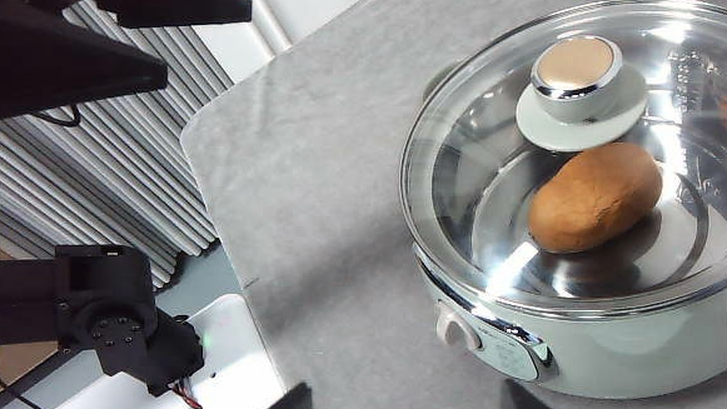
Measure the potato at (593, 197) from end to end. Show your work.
Physical span ≈ 9.0 cm
Endpoints: (533, 238), (652, 159)
Span in pixels = √((652 - 533)² + (238 - 159)²) = 143 px
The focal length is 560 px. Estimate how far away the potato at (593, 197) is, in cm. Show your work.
Depth = focal length · physical span / span in pixels = 560 · 9.0 / 143 = 35.2 cm
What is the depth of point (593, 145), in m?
0.303
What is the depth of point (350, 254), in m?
0.542
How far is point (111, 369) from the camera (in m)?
0.476
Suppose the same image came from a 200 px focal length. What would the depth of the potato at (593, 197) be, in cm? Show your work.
Depth = focal length · physical span / span in pixels = 200 · 9.0 / 143 = 12.6 cm
